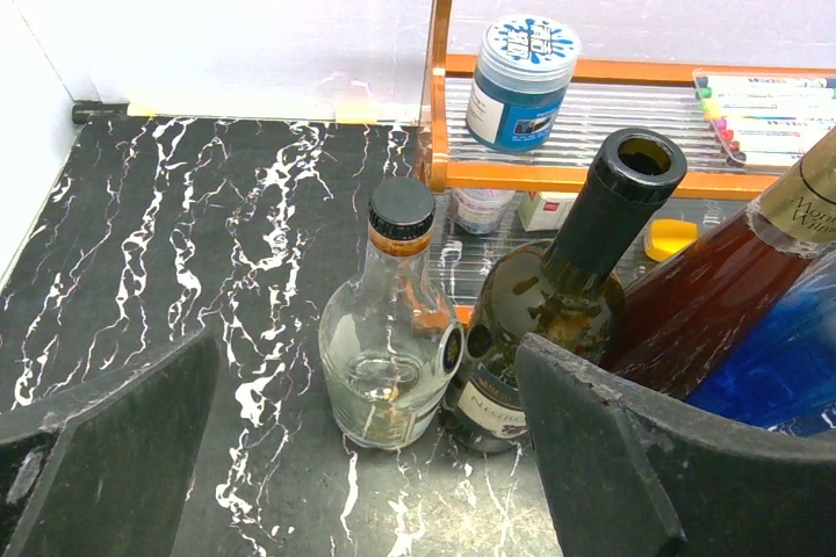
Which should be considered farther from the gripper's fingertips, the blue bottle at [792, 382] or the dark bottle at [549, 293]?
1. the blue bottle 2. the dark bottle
1
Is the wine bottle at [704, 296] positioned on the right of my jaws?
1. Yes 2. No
1
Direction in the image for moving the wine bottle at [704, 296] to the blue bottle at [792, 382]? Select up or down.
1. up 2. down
2
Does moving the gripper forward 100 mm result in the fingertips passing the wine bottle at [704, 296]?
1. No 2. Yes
2
